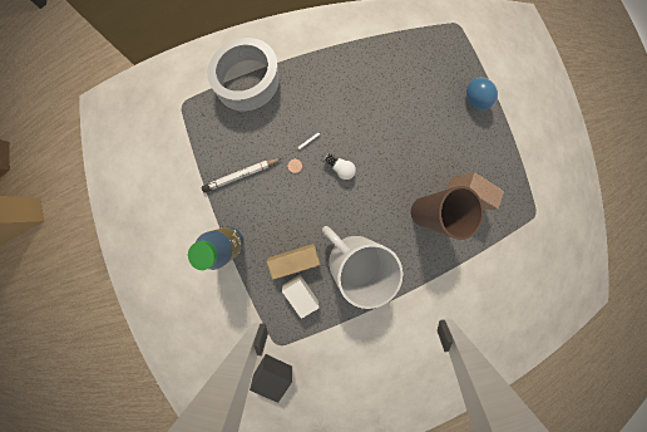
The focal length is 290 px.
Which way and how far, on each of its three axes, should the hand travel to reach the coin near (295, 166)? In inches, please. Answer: 2.9 in left, then 0.0 in up, then 12.2 in forward.
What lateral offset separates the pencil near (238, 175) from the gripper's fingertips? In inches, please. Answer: 6.0 in left.
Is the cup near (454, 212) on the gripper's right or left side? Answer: Right.
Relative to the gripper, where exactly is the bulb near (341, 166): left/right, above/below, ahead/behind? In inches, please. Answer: 0.3 in left, then 0.1 in up, then 11.7 in forward.
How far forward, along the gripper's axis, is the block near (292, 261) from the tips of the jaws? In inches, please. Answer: Roughly 9.1 in.
